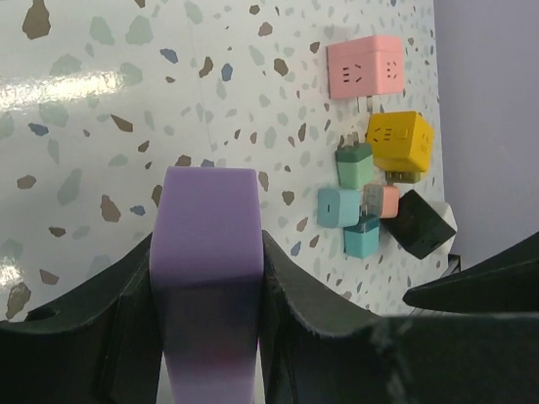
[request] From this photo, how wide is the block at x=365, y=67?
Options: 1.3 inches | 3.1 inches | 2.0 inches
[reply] 3.1 inches
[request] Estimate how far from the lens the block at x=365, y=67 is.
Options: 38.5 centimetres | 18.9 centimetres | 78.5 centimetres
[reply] 38.5 centimetres
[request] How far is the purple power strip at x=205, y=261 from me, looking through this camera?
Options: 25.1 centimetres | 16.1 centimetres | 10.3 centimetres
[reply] 10.3 centimetres
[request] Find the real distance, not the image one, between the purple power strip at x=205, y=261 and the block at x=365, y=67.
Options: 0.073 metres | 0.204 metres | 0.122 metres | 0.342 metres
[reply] 0.342 metres
